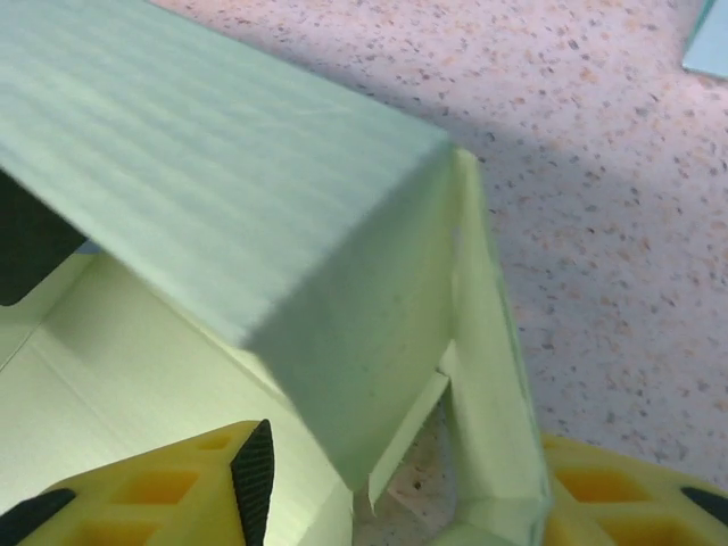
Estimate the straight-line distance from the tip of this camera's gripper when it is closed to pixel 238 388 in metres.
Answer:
0.08

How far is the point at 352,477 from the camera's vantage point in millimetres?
91

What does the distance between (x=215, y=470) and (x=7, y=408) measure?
0.548ft

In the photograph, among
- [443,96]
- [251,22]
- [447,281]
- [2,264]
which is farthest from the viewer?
[251,22]

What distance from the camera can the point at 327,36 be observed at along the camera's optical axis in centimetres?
20.9

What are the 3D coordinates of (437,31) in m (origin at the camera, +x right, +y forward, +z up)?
(0.031, 0.194, 0.108)

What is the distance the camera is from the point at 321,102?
6.4 centimetres

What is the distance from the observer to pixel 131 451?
159 millimetres

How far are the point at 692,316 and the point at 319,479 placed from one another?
12.5 centimetres

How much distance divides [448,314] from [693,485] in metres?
0.05

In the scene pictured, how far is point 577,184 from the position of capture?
0.15 meters

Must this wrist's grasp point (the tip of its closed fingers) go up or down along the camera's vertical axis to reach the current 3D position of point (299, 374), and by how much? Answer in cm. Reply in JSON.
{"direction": "up", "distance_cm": 2.2}

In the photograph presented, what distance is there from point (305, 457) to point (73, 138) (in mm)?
116

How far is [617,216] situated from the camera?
14.8cm

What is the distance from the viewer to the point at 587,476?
0.229ft

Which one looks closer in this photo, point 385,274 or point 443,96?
point 385,274

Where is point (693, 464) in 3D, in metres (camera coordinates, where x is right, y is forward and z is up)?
(0.090, 0.121, -0.051)

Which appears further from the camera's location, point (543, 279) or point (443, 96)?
point (443, 96)

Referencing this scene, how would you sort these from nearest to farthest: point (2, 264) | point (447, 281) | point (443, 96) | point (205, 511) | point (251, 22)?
point (205, 511), point (447, 281), point (2, 264), point (443, 96), point (251, 22)

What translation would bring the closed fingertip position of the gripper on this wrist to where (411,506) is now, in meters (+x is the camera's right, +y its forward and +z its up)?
(0.012, 0.041, -0.035)

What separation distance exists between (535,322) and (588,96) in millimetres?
91

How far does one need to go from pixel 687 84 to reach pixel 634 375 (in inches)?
4.25

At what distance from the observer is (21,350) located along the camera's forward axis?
0.616 feet

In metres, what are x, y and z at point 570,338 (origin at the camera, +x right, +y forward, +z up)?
(0.064, 0.139, -0.019)

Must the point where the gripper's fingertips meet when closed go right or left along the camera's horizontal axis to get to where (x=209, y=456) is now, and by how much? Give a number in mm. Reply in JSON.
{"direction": "left", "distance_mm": 27}

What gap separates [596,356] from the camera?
13.5 centimetres

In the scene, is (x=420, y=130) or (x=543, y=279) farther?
(x=543, y=279)
